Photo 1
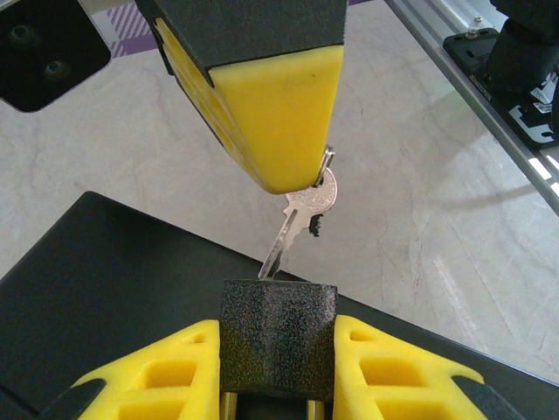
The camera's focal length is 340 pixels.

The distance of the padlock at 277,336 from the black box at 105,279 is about 7.3 cm.
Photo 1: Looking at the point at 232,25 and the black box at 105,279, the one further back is the black box at 105,279.
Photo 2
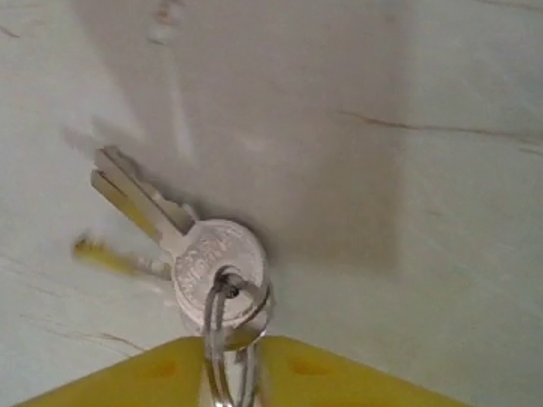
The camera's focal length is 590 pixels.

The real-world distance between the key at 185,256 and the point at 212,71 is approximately 3.3 cm.
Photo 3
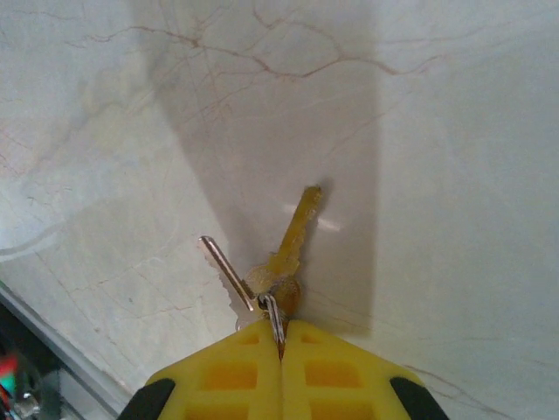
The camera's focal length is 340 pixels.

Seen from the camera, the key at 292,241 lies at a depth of 8.5 cm.
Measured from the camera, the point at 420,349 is 7.8 cm away.
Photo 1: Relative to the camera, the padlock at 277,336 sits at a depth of 8.4 cm.
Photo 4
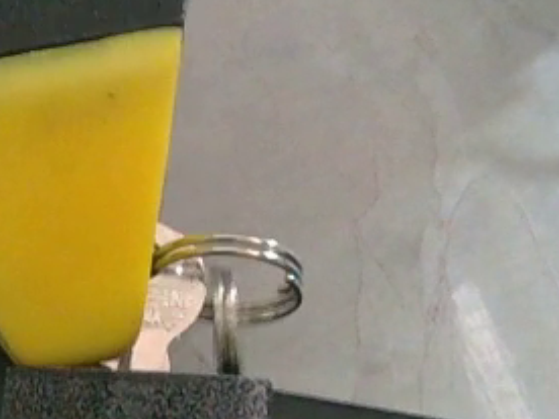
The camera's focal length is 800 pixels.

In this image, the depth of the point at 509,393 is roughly 30.9 cm.
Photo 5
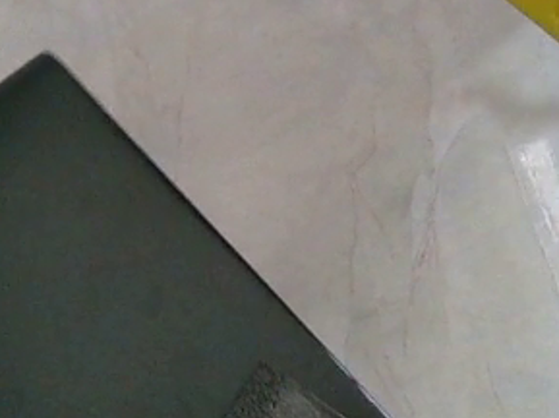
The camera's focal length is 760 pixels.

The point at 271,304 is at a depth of 14.9 cm.
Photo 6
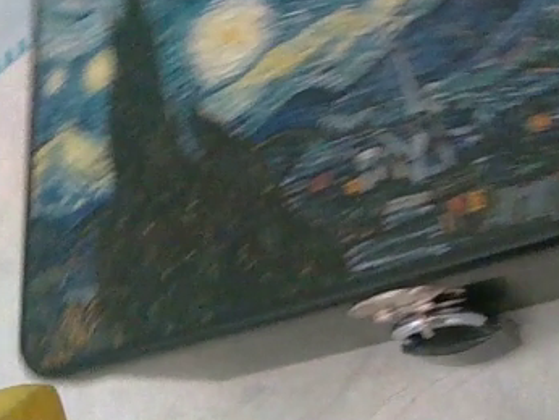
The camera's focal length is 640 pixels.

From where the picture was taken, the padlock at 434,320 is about 16.9 cm away.
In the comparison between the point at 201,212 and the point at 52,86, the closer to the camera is the point at 201,212.
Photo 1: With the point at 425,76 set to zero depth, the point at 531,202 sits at -10.8 cm.
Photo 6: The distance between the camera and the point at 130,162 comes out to 20.2 cm.
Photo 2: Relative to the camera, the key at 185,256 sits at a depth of 10.3 cm.
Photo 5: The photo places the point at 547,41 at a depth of 36.8 cm.
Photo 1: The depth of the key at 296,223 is 10.1 cm.
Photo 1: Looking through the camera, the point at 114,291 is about 11.9 cm away.
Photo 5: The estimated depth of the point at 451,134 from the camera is 35.3 cm.
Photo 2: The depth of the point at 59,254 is 12.7 cm.
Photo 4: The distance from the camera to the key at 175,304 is 10.4 cm.
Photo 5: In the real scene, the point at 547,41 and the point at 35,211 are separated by 28.7 cm, point to point.
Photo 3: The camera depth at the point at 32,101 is 13.5 cm.
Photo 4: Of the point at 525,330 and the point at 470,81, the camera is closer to the point at 525,330.
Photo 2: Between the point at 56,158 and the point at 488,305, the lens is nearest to the point at 488,305.
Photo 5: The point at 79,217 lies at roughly 15.7 cm from the camera.
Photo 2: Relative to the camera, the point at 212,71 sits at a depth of 9.0 cm.
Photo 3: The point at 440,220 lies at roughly 6.9 cm from the camera.
